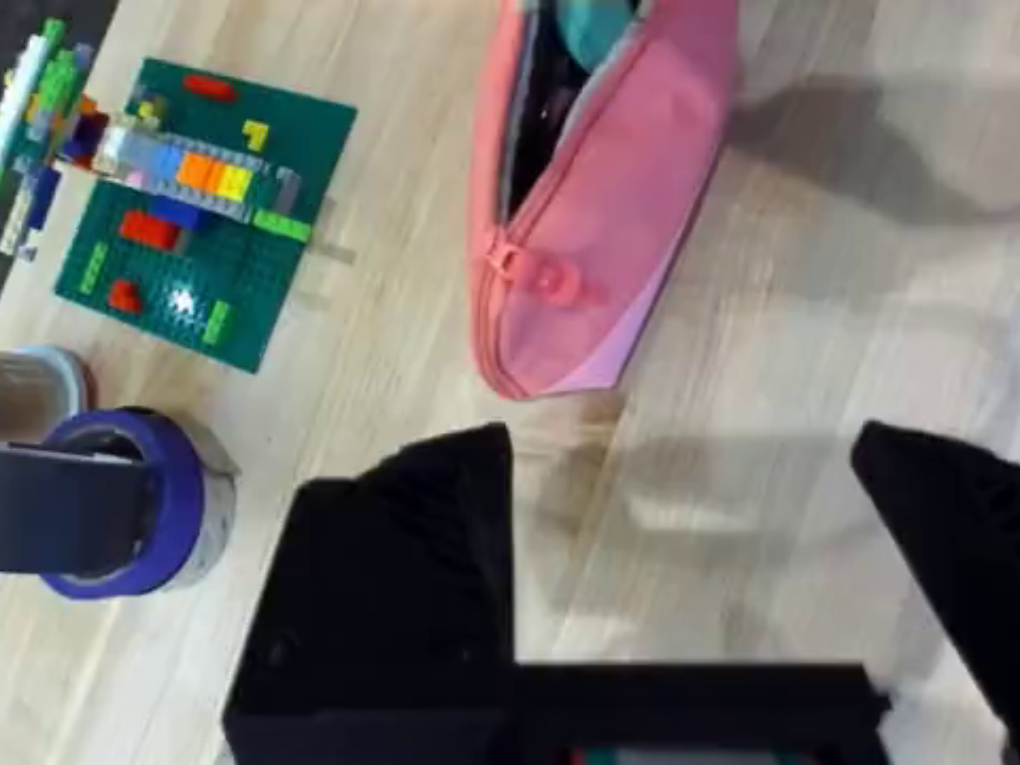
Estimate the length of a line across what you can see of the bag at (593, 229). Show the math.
True span ≈ 14.3 cm
Edges: (578, 389), (610, 51)
Span in pixels = √((610 − 578)² + (389 − 51)²) = 340 px
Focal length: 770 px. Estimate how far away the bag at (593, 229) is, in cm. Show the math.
Distance = focal length × true span / span in pixels = 770 × 14.3 / 340 = 32.4 cm
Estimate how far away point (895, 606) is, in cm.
32.4
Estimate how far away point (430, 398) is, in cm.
40.0
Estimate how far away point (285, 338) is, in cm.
43.1
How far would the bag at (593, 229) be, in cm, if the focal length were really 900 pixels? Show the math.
Distance = focal length × true span / span in pixels = 900 × 14.3 / 340 = 37.9 cm
